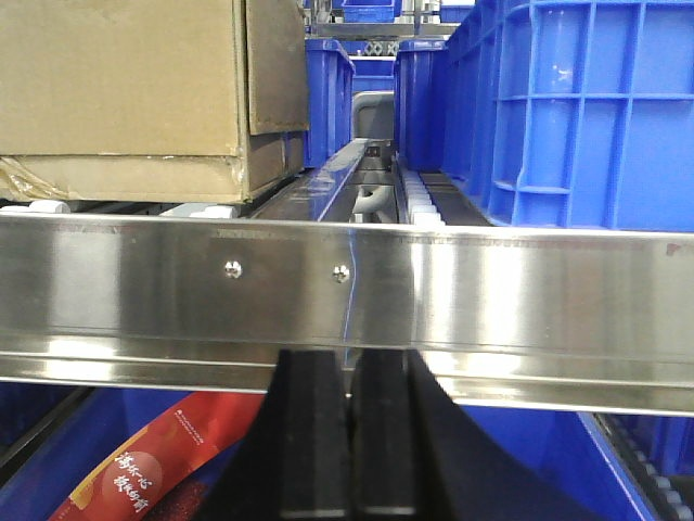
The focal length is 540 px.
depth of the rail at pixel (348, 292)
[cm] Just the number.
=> 29.2
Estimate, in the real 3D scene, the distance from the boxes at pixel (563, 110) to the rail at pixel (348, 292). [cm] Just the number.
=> 16.1
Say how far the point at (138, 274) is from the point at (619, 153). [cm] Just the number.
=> 27.6
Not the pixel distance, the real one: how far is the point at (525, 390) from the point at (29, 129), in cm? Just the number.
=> 40.0
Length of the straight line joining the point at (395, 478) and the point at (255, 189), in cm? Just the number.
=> 39.1
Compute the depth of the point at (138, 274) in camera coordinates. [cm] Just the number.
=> 29.5
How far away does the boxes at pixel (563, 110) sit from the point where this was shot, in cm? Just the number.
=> 31.0
